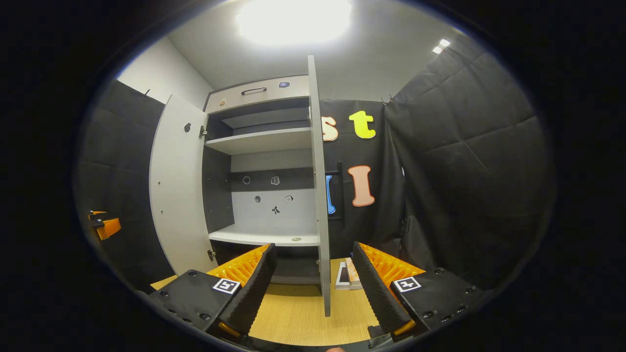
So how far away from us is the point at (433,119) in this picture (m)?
I'd say 0.590m.

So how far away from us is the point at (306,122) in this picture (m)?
I'd say 0.734m.

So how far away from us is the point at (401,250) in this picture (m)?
I'd say 0.887m.

